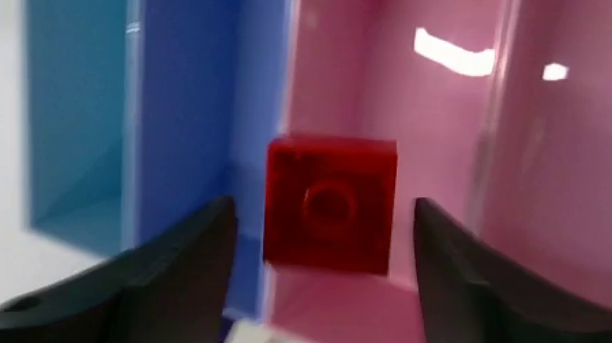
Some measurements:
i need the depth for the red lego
13.6 centimeters
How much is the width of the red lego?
3.3 centimeters
